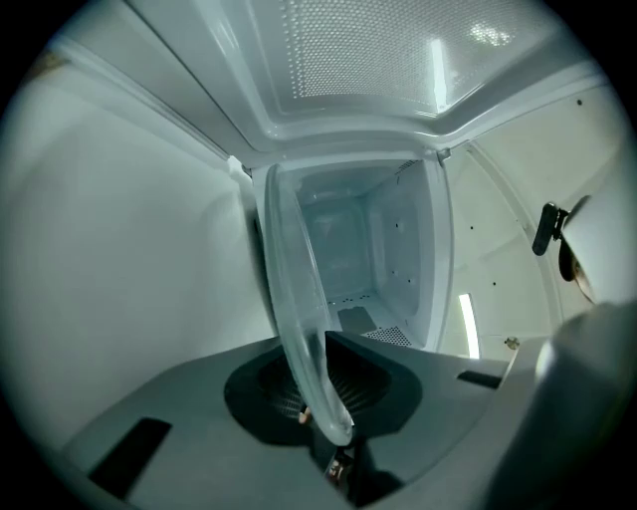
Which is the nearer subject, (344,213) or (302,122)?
(302,122)

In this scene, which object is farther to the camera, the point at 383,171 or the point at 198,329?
the point at 383,171

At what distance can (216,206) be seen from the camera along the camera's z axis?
11.0cm

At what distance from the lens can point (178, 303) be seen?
6.2 centimetres

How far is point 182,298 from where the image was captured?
0.214 ft

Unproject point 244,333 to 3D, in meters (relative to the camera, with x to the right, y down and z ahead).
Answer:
(-0.062, 0.066, 0.117)

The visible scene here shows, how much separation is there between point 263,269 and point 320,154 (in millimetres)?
150

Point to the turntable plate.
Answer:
[297, 300]

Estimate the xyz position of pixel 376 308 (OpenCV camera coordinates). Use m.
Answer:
(0.149, 0.122, 0.341)

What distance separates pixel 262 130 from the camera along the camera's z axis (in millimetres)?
81

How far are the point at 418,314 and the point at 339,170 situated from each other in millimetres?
252

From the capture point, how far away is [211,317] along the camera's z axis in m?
0.084

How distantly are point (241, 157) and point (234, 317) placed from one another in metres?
0.134

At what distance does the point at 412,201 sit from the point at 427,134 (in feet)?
0.334

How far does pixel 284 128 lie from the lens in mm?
89

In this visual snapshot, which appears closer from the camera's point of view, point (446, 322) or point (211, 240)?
point (211, 240)

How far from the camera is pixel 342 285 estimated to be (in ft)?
1.382

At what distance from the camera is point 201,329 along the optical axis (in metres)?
0.072
